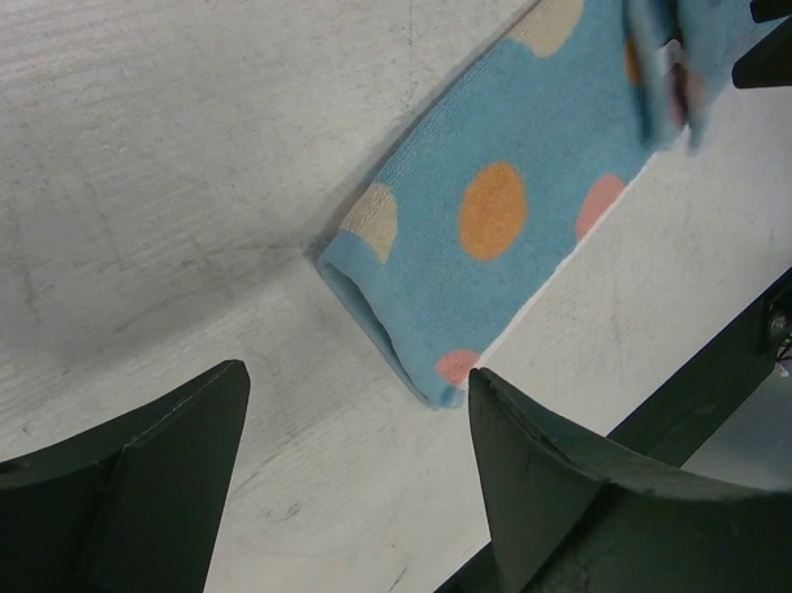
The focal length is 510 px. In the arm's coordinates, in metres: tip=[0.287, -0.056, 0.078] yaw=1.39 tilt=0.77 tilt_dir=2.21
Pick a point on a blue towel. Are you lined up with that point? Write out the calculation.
Blue towel: pixel (533, 143)
Where the gripper would land if lowered straight down: (268, 310)
Error right in the picture ≈ 0.143 m
Error up in the picture ≈ 0.062 m
Picture right, in the arm's axes = (cos(yaw), sin(yaw)) = (cos(1.39), sin(1.39)) = (0.180, 0.984)
Picture up, in the arm's axes = (-sin(yaw), cos(yaw)) = (-0.984, 0.180)
Move = error right · picture right + error up · picture up = 0.143 · (0.180, 0.984) + 0.062 · (-0.984, 0.180) = (-0.035, 0.152) m
Goal = tip + move = (0.287, -0.056) + (-0.035, 0.152) = (0.252, 0.096) m
Length of the move = √((-0.035)² + 0.152²) = 0.156 m
Lined up (within 0.02 m)? 0.156 ≥ 0.02, so no
